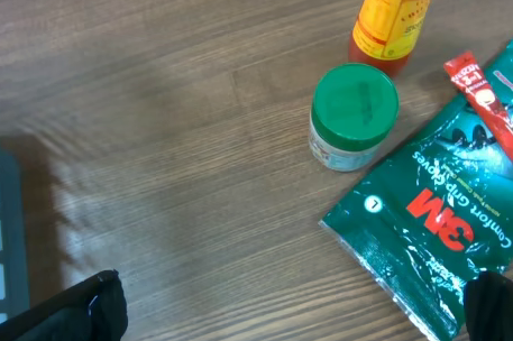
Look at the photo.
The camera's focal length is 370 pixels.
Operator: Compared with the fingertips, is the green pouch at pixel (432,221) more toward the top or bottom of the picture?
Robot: top
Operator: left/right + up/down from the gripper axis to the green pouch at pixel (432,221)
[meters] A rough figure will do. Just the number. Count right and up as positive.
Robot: 0.12, -0.11
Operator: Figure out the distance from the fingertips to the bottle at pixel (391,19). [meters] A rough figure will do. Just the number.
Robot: 0.25
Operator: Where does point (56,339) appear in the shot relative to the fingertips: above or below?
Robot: below
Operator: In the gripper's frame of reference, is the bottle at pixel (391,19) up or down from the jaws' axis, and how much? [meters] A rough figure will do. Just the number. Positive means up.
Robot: 0.05
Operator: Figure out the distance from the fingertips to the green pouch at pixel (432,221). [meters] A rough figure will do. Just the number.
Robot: 0.25
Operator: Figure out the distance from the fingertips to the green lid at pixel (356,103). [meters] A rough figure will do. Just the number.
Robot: 0.20
